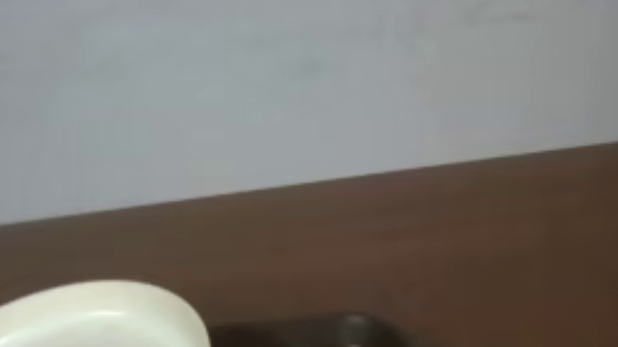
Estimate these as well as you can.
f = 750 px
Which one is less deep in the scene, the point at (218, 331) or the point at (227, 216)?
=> point at (218, 331)
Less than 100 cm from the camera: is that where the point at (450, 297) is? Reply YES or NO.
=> YES
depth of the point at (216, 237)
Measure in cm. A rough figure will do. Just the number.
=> 58
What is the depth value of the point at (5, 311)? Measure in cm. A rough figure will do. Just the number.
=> 45
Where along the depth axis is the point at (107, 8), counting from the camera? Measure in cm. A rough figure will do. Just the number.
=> 60
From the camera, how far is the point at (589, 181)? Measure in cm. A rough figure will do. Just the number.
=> 55
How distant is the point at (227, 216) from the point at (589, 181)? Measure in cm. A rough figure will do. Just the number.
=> 28
